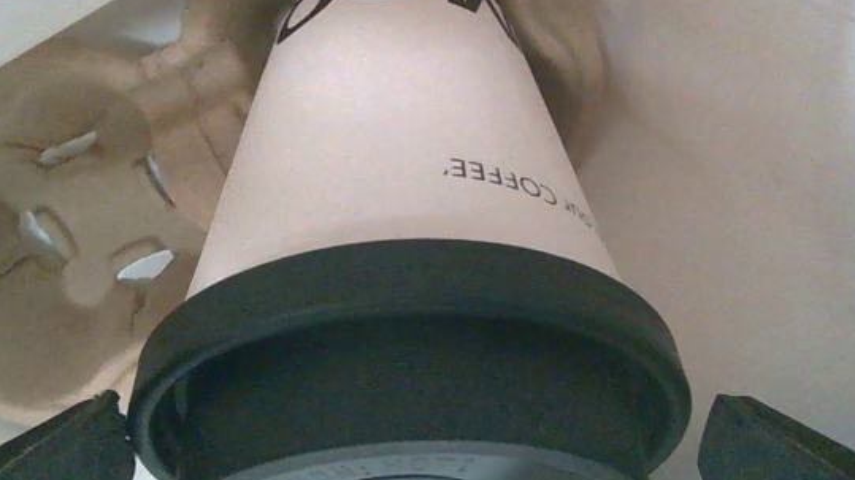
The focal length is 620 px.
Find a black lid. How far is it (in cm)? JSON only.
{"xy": [378, 414], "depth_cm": 7.4}
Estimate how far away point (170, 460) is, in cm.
9.4
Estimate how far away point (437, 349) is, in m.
0.078
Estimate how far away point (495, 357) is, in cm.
8.0
